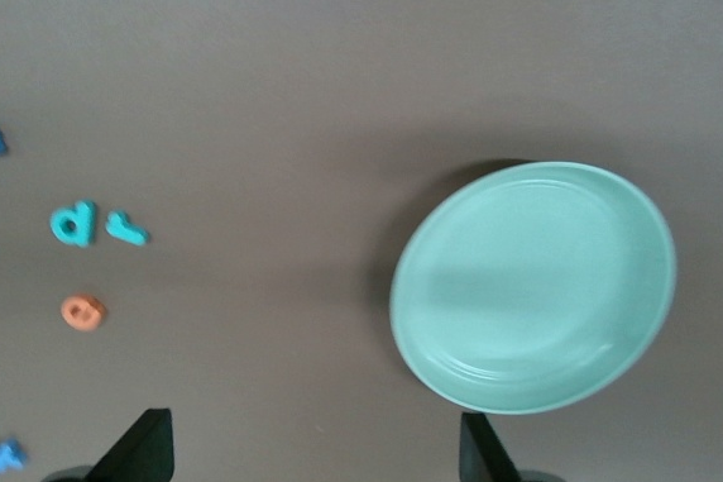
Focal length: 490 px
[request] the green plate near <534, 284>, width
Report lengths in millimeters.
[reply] The width of the green plate near <534, 284> is 199 mm.
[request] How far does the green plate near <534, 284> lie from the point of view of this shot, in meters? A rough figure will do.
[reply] From where the picture was taken, the green plate near <534, 284> is about 0.36 m away.
